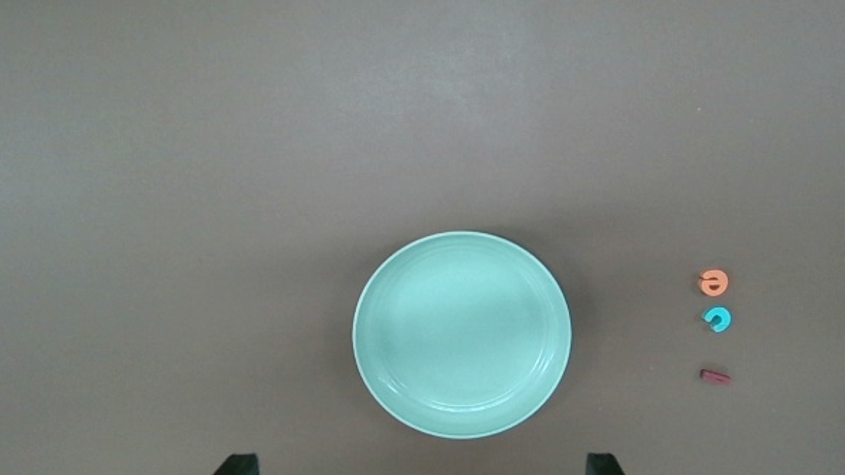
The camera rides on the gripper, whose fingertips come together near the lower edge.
| the green plate at pixel (462, 329) side relative to gripper (left/right) | right |
| forward reach from the fingertips to the green plate at pixel (462, 329) (inches) | 14.0 |
